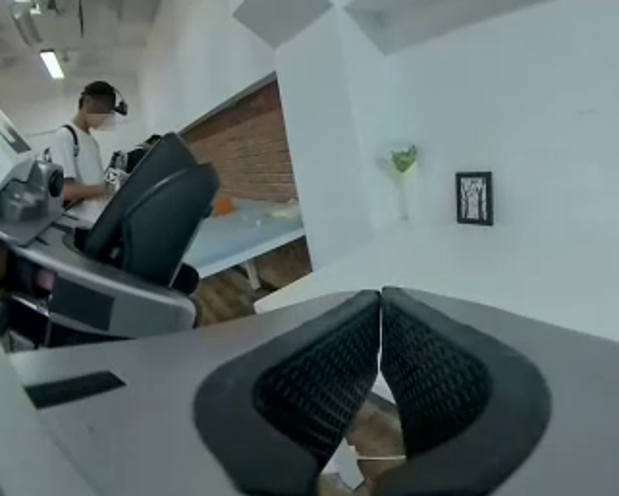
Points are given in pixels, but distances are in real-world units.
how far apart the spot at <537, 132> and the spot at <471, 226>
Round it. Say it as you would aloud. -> Thirty-two centimetres
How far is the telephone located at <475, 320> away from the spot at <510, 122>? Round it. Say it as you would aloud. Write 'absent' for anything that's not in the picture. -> absent
